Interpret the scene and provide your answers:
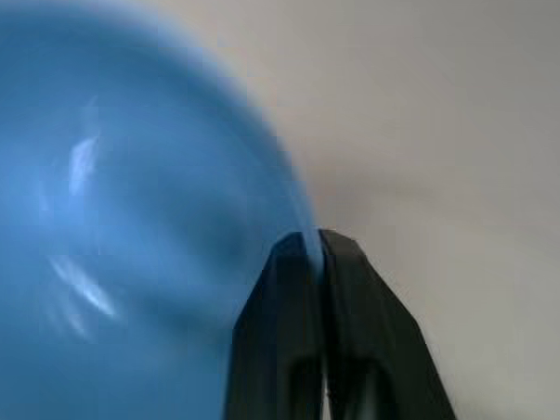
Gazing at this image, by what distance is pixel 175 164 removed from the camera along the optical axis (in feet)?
0.373

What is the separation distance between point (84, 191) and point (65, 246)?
0.022 metres

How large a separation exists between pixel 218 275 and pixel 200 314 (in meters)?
0.016

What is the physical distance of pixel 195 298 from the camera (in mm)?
125

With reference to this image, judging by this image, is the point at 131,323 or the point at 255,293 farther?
the point at 131,323

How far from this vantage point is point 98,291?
12.8 centimetres

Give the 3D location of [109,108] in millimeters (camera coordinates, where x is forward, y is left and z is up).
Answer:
(108, 51, 31)

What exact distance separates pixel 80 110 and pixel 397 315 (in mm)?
104

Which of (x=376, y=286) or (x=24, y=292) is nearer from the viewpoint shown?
(x=376, y=286)

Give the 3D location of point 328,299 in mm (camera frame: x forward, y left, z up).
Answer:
(68, -9, -17)

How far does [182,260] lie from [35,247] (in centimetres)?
5.2

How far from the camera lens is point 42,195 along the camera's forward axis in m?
0.123

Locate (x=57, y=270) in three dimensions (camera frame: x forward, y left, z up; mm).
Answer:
(127, 79, -21)

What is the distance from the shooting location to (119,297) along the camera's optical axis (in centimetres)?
12.8

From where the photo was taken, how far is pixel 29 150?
11.6cm

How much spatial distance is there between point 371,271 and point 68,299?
0.109 m

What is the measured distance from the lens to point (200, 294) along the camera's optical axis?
0.124 metres

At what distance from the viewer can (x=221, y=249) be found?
0.118 metres

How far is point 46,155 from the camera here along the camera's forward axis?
117 mm

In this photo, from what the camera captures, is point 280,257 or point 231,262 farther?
point 231,262
